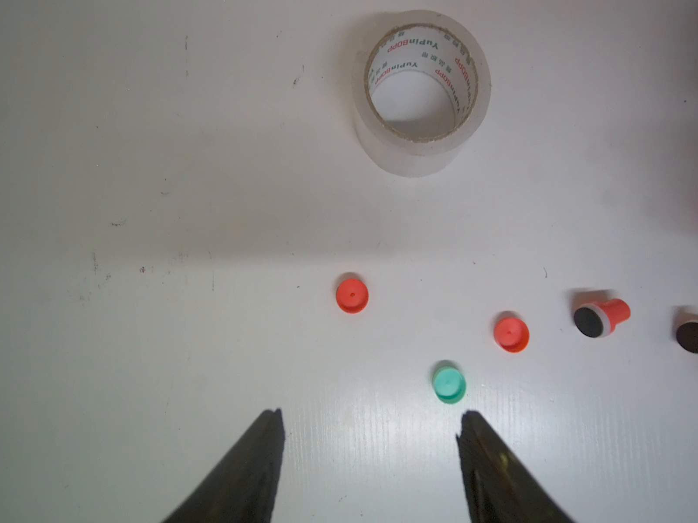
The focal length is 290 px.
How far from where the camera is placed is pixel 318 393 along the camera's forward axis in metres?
0.24

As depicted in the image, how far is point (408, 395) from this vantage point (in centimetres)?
23.5

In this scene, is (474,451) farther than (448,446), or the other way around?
(448,446)

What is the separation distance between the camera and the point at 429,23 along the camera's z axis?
20.1cm

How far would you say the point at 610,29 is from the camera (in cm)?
23.7

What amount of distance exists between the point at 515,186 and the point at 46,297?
0.40 metres

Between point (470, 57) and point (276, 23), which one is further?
point (276, 23)

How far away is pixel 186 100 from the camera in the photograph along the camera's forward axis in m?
0.26

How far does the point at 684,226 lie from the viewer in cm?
22.7

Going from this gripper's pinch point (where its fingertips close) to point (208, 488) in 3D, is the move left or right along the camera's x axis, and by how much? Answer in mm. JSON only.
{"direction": "left", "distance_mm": 38}

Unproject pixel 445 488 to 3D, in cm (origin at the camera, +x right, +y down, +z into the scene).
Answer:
(7.9, 17.3, 23.1)

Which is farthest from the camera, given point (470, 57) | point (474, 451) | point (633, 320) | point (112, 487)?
point (112, 487)

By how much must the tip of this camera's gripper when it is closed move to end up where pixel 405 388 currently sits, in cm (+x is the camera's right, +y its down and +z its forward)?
(3.9, 4.7, 14.1)

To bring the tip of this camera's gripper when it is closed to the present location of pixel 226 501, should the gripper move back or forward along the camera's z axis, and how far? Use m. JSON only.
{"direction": "back", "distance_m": 0.031}

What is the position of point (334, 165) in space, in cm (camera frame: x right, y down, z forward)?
(-1.1, -7.5, 24.7)

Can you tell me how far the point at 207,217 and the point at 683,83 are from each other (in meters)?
0.42

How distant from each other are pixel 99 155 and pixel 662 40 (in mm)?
492

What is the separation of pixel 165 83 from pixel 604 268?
0.40 metres

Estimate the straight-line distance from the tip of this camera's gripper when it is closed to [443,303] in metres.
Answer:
0.16

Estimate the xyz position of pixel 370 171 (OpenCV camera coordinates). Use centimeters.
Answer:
(1.9, -7.0, 24.5)

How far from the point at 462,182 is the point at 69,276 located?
0.33 metres

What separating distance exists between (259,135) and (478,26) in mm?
208

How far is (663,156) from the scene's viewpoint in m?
0.23

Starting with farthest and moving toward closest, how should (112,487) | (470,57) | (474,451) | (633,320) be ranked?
1. (112,487)
2. (633,320)
3. (470,57)
4. (474,451)

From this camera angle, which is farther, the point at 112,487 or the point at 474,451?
the point at 112,487

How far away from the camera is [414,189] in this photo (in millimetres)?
242

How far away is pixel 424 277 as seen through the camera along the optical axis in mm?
238
